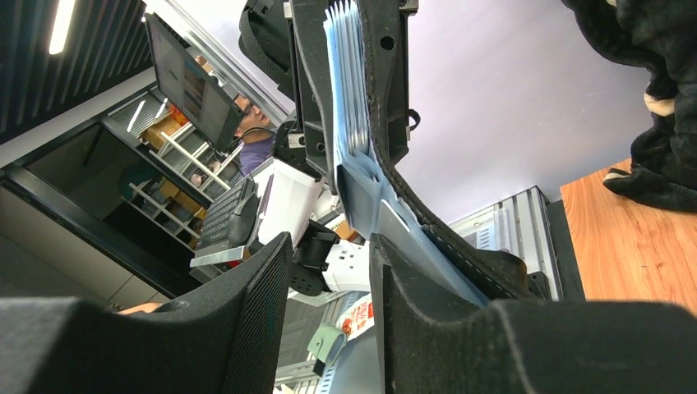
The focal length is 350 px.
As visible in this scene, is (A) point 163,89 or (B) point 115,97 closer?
(A) point 163,89

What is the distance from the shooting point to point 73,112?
3841mm

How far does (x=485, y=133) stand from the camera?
648 millimetres

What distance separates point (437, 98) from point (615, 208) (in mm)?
324

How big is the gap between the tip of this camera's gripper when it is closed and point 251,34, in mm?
210

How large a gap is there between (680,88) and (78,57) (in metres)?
4.397

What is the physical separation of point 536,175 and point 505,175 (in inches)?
2.09

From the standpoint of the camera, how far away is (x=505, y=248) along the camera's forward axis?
2.053 feet

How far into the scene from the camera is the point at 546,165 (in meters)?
0.649

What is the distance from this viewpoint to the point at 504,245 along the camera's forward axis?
0.636m

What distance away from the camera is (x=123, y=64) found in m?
4.041

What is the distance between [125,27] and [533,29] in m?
4.321

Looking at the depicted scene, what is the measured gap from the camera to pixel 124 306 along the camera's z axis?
4.006 m

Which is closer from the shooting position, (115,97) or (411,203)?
(411,203)

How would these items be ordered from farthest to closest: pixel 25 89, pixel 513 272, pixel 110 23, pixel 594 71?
pixel 110 23 > pixel 25 89 > pixel 594 71 > pixel 513 272

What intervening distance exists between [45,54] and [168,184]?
5.784ft

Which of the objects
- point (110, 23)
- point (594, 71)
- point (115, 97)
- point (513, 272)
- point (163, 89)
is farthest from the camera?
point (115, 97)

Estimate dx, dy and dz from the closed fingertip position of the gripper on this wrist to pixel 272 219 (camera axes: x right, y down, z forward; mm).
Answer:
(-89, 13, 314)

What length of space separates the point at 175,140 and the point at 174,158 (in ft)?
0.751

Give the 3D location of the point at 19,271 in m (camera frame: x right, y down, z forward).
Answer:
(-3.467, 0.813, 3.730)

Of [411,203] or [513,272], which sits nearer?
[411,203]

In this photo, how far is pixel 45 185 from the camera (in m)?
3.622

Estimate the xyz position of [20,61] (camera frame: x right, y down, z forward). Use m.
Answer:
(-2.643, -1.092, 2.862)

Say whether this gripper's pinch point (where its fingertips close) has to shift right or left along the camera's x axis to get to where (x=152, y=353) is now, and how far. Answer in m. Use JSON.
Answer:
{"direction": "left", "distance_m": 0.020}

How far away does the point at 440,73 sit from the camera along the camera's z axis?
60.2cm

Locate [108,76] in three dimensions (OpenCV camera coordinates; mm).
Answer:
(-2693, -1349, 3993)

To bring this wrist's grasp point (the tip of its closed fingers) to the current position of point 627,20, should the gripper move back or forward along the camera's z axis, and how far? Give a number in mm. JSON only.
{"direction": "forward", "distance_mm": 244}
